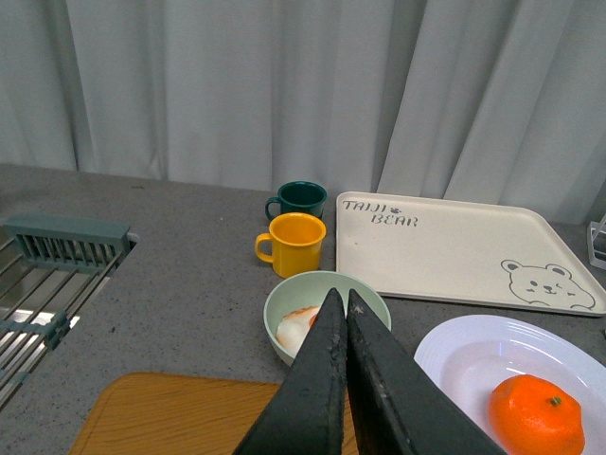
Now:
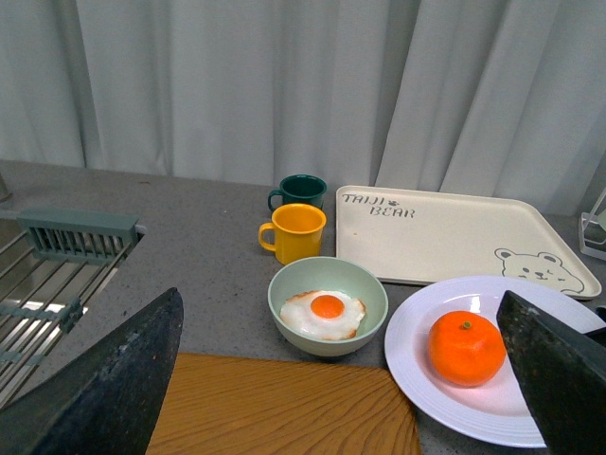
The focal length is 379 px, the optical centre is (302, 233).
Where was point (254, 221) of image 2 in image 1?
[251, 229]
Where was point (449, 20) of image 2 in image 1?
[456, 21]
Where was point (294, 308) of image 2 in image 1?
[292, 326]
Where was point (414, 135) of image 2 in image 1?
[418, 140]
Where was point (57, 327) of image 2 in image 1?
[42, 343]
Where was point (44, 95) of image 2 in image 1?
[34, 96]
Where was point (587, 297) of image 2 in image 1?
[598, 314]
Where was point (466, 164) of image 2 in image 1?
[471, 171]
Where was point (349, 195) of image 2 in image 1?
[350, 202]
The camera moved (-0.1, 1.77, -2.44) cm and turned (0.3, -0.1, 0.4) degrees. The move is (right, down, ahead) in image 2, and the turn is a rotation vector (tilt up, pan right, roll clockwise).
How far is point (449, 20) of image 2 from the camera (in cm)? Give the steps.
Same point in image 1: (456, 21)
Lens distortion: small
Without the rotation = (456, 21) rotated by (-0.3, 0.1, -0.4) degrees = (455, 22)
Parallax in x = 455 - 449 = 6 px, too small to triangulate
Depth by eye ≈ 56.7 cm
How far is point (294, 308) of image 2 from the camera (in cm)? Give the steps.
Same point in image 1: (292, 326)
Lens distortion: small
Without the rotation = (292, 326) rotated by (-0.3, 0.1, -0.4) degrees = (293, 328)
Parallax in y = 328 - 308 = 20 px
Pixels from centre = 328 - 233 = 95 px
Depth = (focal length · move down - pixels from centre · move ahead) / parallax = (379 · 1.77 - 95 · (-2.44)) / 20 = (670.83 - (-231.8)) / 20 = 902.63 / 20 = 45.1 cm
